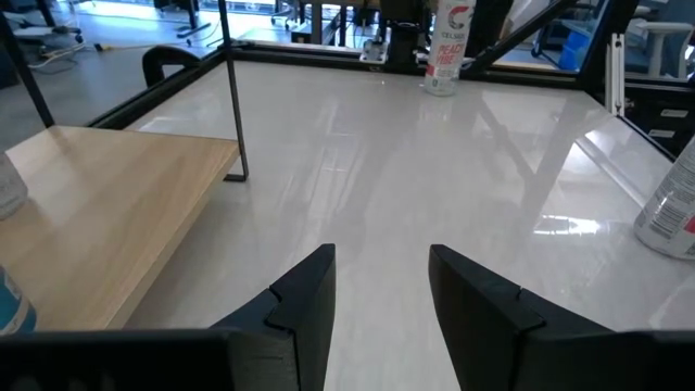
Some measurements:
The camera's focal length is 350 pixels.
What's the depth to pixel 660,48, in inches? 105 in.
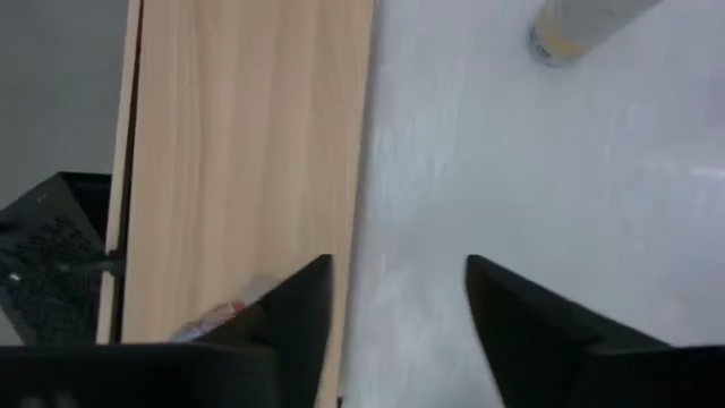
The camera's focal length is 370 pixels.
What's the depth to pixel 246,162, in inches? 12 in.
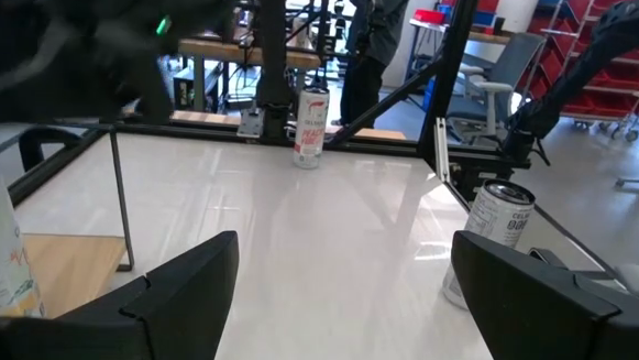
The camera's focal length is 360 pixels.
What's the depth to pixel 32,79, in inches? 8 in.
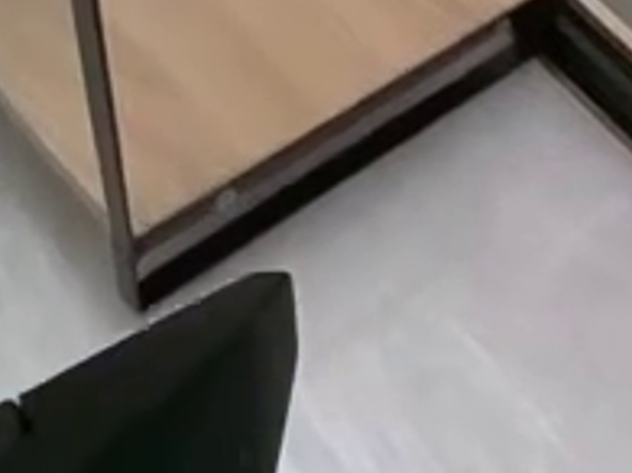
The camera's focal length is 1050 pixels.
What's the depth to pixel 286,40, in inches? 15 in.
